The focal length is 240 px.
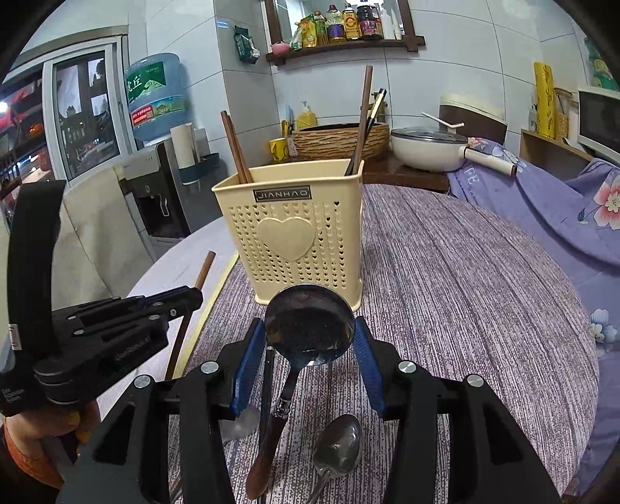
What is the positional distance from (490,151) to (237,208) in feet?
2.478

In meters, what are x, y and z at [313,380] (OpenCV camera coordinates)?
(0.003, 0.111, 0.203)

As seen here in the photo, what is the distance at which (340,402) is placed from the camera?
7.11 inches

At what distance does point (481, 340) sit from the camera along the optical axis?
19.5 cm

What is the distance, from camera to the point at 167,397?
0.199ft

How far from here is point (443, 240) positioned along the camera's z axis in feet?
1.152

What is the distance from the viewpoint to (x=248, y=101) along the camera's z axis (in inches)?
34.27

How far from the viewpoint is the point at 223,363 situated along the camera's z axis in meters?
0.082

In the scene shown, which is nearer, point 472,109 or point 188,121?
point 472,109

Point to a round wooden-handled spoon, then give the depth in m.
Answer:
(310, 326), 0.110 m

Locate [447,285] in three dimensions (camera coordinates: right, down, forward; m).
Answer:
(0.178, 0.031, 0.270)

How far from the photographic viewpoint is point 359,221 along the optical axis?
0.208 meters

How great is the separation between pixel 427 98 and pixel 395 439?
3.999 ft

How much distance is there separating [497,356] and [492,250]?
0.210 m

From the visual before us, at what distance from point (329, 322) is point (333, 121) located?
3.924ft

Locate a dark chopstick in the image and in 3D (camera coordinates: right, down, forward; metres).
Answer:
(267, 388), at (-0.039, 0.118, 0.197)

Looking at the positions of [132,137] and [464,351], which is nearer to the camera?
[464,351]

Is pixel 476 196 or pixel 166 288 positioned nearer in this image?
pixel 166 288

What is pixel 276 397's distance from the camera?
0.629 ft

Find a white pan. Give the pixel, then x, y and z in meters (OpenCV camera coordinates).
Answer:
(426,149), at (0.357, -0.339, 0.605)
